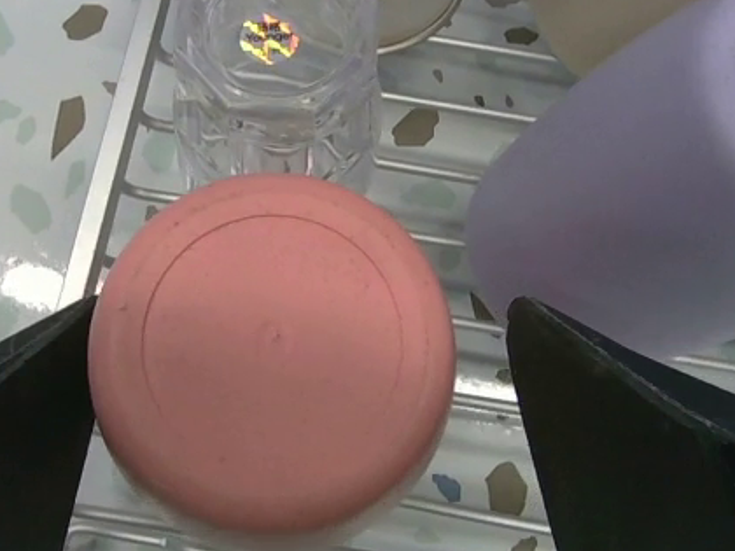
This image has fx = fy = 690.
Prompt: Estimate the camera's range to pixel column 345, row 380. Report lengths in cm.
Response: Approximately 9.7 cm.

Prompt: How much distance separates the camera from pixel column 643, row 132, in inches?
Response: Approximately 5.1 in.

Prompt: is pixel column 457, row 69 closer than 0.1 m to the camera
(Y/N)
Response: N.

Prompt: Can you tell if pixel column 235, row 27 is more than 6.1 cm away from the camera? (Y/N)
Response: Y.

